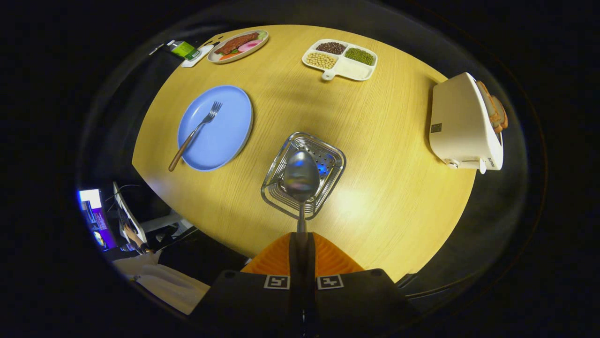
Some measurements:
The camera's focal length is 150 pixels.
the fork at pixel (187,142) → the blue plate at pixel (229,136) length (cm): 10.9
camera depth of the fork at pixel (187,142) (cm): 26.3
the blue plate at pixel (229,136) depth estimate (cm): 27.8
Distance (the surface at (294,93), the surface at (330,169)) (cm): 19.0
depth to the surface at (368,259) (cm): 25.7
